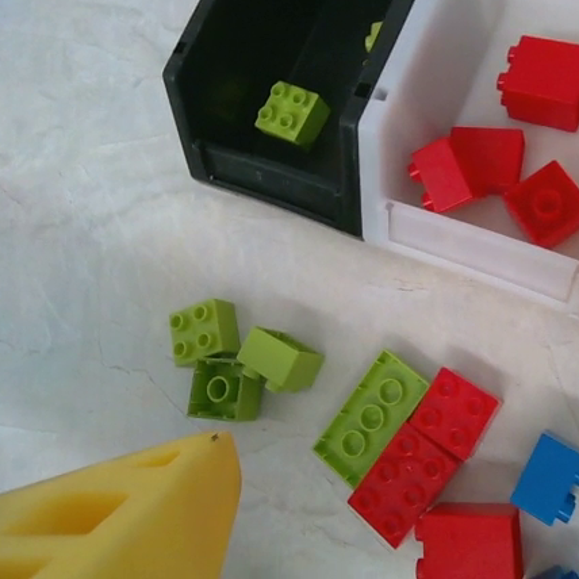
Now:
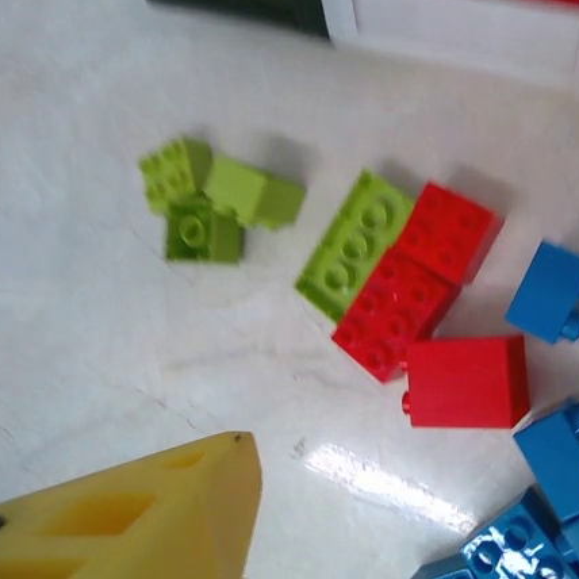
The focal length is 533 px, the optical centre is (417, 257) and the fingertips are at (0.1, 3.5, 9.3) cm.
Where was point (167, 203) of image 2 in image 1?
[195, 361]
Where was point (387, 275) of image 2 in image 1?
[404, 449]
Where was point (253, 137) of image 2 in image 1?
[278, 303]
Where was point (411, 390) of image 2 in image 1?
[426, 559]
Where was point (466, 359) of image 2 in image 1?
[474, 535]
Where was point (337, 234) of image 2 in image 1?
[356, 404]
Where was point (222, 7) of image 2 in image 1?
[265, 197]
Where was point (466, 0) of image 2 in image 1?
[484, 236]
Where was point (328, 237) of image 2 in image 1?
[347, 406]
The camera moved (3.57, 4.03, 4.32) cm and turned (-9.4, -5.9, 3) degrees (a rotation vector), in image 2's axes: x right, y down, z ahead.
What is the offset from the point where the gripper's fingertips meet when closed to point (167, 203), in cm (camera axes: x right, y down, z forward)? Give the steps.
Match in image 1: (195, 361)
Lens distortion: small
Without the rotation = (195, 361) rotated by (9.4, 5.9, -3) degrees = (264, 280)
Parallax in x = 264 - 167 = 97 px
Pixels from centre = 264 - 417 = -153 px
Depth = (focal length × move right - pixels from centre × move ahead) / parallax = (533 × 3.57 - (-153) × 4.32) / 97 = (1902.81 - (-660.96)) / 97 = 2563.77 / 97 = 26.4 cm
Right of the camera = (x - centre x) × depth / focal length = (167 - 417) × 26.4 / 533 = -12.4 cm
Down from the camera = (y - centre y) × depth / focal length = (203 - 257) × 26.4 / 533 = -2.7 cm
From the fingertips = (right, down, depth) - fingertips = (-12.4, -2.7, 26.4) - (0.1, 3.5, 9.3) = (-12.5, -6.2, 17.1) cm
Would closing now pinch that exact spot? no
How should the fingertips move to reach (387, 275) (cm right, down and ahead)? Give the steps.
Match in image 1: (404, 449)
Lens distortion: small
Without the rotation = (404, 449) rotated by (9.4, 5.9, -3) degrees = (466, 354)
Parallax in x = 466 - 387 = 79 px
Pixels from centre = 466 - 417 = 49 px
Depth = (focal length × move right - pixels from centre × move ahead) / parallax = (533 × 3.57 - 49 × 4.32) / 79 = (1902.81 - 211.68) / 79 = 1691.13 / 79 = 21.4 cm
Right of the camera = (x - centre x) × depth / focal length = (387 - 417) × 21.4 / 533 = -1.2 cm
Down from the camera = (y - centre y) × depth / focal length = (275 - 257) × 21.4 / 533 = 0.7 cm
From the fingertips = (right, down, depth) - fingertips = (-1.2, 0.7, 21.4) - (0.1, 3.5, 9.3) = (-1.3, -2.8, 12.1) cm
Would closing now pinch that exact spot? no
